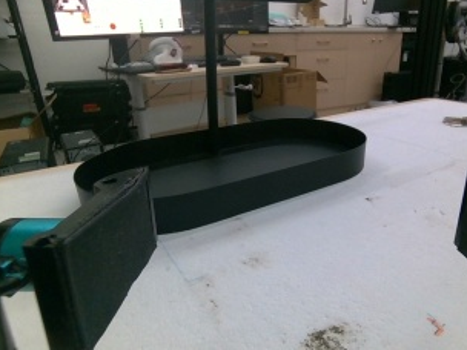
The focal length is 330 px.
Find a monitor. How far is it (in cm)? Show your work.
Position in the image: (85, 16)
Edge pixels: (45, 10), (180, 10)
Size in the image = 180 - 45 = 135 px
Real size ≈ 57.9 cm
Distance from the camera = focal length * real size / size in the image = 330 * 57.9 / 135 = 141.5 cm
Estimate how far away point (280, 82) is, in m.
2.28
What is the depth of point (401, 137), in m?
0.46
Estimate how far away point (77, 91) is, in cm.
235.2
